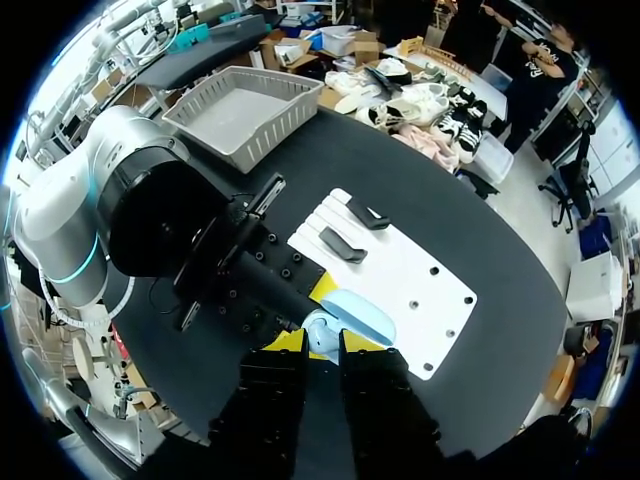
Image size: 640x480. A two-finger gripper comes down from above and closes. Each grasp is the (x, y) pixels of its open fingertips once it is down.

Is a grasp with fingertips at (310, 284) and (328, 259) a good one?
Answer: No

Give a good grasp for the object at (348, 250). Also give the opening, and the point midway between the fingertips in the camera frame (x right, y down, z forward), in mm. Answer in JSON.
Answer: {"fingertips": [[331, 261], [349, 238]], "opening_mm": 42, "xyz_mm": [23, -2, 293]}

